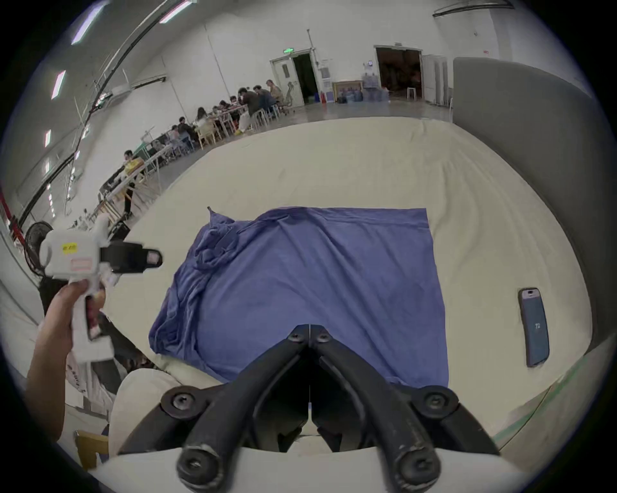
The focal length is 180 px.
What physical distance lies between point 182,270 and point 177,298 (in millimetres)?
96

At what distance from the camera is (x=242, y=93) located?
130.49 inches

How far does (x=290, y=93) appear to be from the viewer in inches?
192.62

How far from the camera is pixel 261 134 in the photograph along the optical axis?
116.5cm

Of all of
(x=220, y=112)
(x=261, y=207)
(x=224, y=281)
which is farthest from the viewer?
(x=220, y=112)

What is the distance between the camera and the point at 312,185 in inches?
20.31

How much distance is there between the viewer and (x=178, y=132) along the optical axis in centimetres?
400.8

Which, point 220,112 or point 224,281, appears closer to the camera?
point 224,281

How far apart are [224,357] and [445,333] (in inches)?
14.07

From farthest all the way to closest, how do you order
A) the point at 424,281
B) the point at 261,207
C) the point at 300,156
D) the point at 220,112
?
1. the point at 220,112
2. the point at 300,156
3. the point at 261,207
4. the point at 424,281

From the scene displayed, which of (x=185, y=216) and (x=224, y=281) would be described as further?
(x=185, y=216)

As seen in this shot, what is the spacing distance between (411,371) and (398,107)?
5557 millimetres

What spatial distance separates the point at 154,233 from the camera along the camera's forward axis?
0.610 meters

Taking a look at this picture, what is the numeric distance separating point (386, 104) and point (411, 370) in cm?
585.3

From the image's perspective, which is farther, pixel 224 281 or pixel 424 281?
pixel 224 281

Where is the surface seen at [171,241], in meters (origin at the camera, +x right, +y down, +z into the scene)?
(-0.478, -0.017, 0.520)

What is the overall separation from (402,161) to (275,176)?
0.439 m

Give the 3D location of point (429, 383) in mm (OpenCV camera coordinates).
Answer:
(167, 188, 167)

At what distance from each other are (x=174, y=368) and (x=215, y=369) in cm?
12.7

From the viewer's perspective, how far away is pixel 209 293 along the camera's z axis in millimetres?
341

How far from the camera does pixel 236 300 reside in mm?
319

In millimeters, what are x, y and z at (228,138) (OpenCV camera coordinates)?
(-2190, -2972, 4138)

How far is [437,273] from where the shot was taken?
0.873 ft
